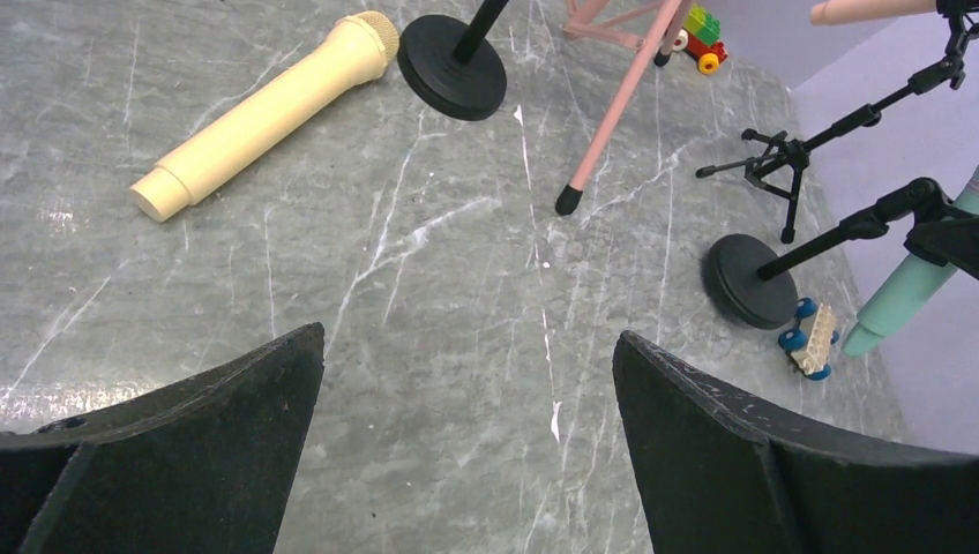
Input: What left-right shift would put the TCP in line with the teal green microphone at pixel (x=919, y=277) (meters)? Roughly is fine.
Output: Probably 0.36 meters to the right.
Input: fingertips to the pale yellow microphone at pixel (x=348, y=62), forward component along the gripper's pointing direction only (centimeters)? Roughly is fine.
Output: 28 centimeters or so.
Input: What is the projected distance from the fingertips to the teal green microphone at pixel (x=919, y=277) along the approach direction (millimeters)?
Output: Approx. 182 millimeters.
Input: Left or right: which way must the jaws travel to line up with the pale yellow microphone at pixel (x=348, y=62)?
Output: Left, as far as I can tell.
